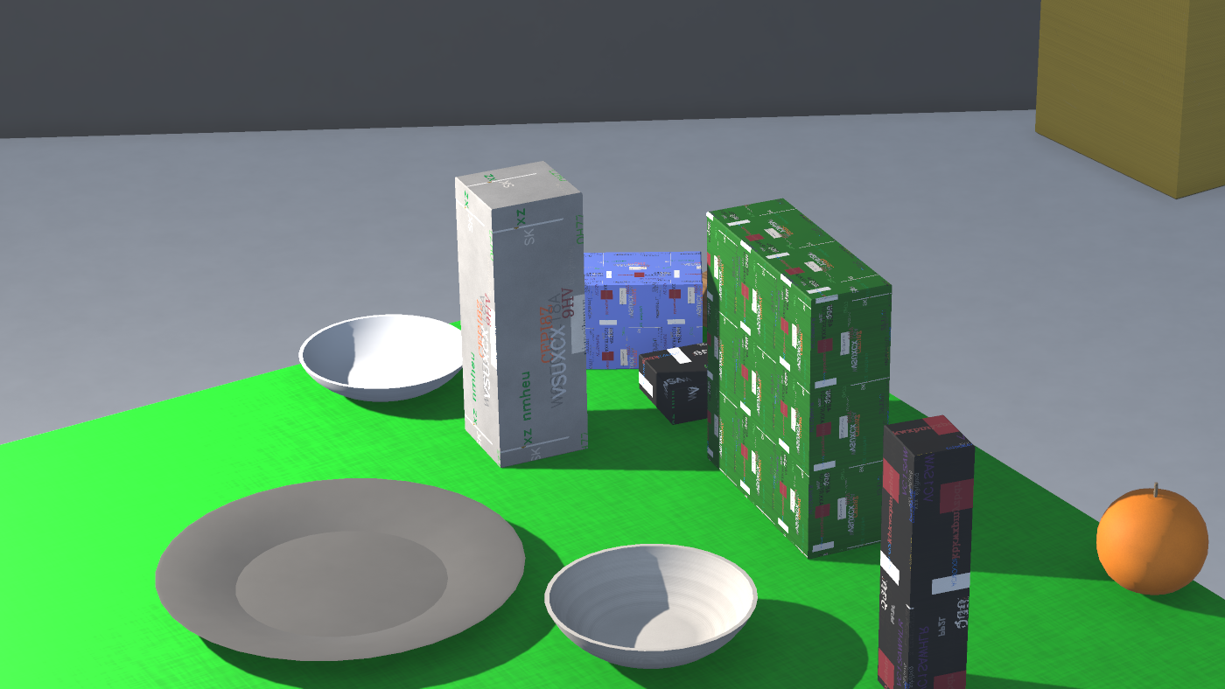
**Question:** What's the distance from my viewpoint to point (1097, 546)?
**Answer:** ~204 centimeters

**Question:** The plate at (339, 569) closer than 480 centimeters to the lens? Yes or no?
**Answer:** yes

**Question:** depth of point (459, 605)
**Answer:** ~203 centimeters

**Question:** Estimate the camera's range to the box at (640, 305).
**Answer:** ~235 centimeters

